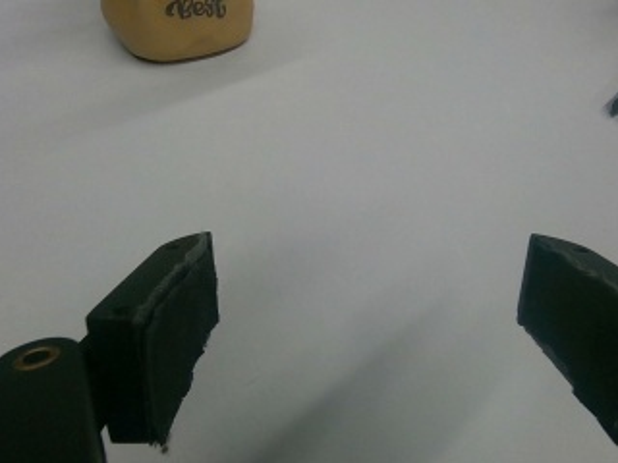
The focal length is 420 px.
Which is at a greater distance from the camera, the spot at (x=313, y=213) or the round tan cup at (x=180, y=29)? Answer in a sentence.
The round tan cup at (x=180, y=29) is more distant.

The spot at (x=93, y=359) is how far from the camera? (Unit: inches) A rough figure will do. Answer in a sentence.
The camera is 3 inches from the spot at (x=93, y=359).

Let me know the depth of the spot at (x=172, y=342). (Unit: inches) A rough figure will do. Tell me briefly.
3 inches from the camera.

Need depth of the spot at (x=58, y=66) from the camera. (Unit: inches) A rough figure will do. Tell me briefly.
9 inches.

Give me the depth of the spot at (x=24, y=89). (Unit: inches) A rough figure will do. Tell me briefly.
Roughly 9 inches.

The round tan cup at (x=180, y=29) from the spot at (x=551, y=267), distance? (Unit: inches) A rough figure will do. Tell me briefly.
~9 inches

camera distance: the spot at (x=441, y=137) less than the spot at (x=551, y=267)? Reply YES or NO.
NO

